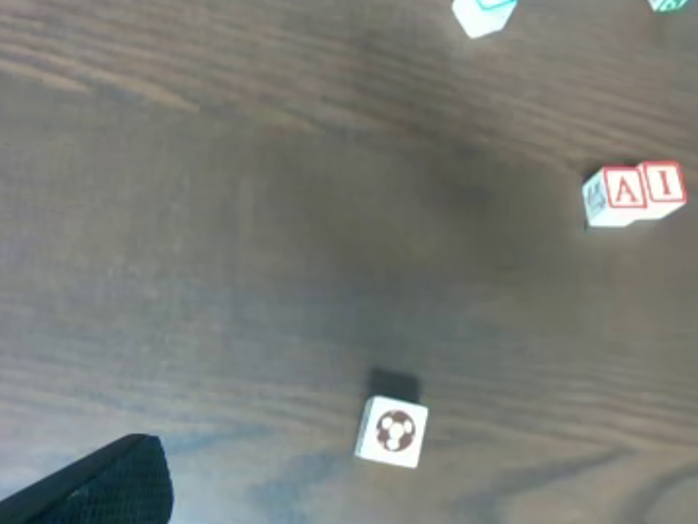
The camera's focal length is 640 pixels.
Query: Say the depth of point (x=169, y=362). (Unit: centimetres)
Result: 36.0
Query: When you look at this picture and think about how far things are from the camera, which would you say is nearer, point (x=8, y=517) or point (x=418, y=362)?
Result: point (x=8, y=517)
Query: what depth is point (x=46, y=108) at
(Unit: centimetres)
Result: 39.3
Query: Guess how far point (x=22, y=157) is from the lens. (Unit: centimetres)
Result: 38.4
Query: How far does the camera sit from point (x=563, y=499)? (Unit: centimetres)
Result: 35.9
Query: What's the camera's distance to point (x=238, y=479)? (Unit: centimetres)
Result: 34.7
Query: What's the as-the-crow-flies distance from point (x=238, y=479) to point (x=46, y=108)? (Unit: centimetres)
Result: 23.6
